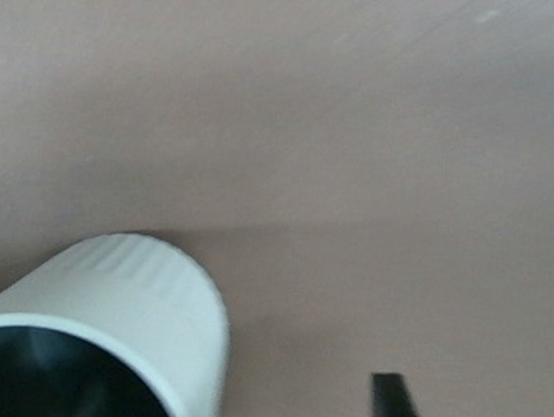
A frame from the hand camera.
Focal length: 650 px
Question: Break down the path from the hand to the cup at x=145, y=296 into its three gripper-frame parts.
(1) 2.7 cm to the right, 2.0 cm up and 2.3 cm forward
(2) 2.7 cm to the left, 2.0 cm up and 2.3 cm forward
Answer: 2

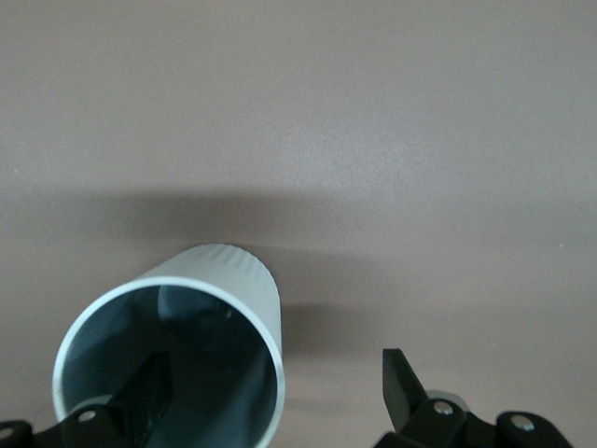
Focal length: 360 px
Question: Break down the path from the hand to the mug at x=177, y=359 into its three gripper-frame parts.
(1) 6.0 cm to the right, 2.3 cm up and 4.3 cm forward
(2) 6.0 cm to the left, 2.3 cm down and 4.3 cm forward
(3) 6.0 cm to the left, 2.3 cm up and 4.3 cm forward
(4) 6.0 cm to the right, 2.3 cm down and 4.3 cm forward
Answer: 2

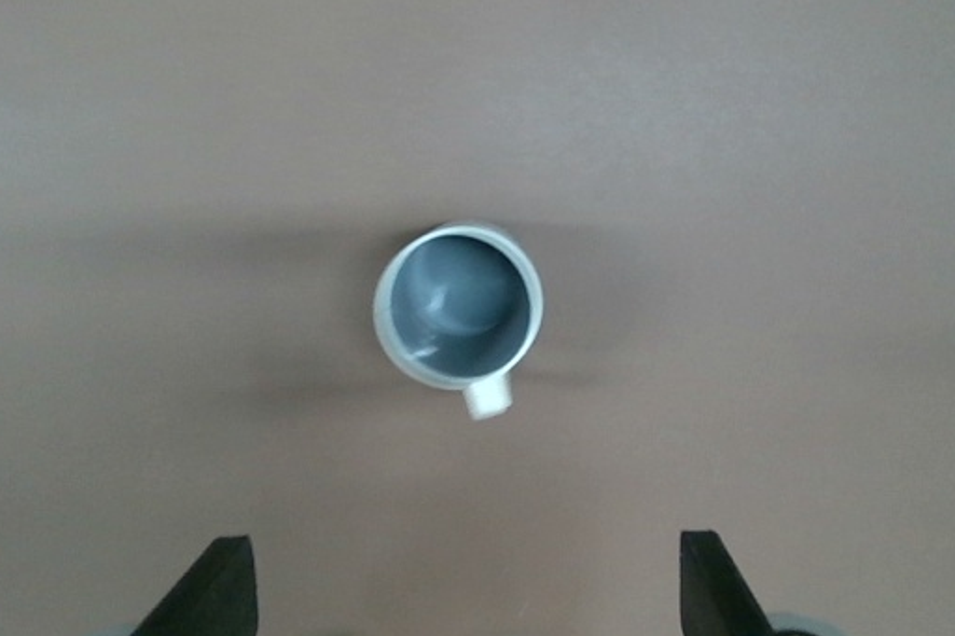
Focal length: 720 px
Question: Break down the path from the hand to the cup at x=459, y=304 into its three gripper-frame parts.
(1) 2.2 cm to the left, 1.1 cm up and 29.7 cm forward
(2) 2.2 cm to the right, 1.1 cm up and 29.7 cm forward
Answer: 1

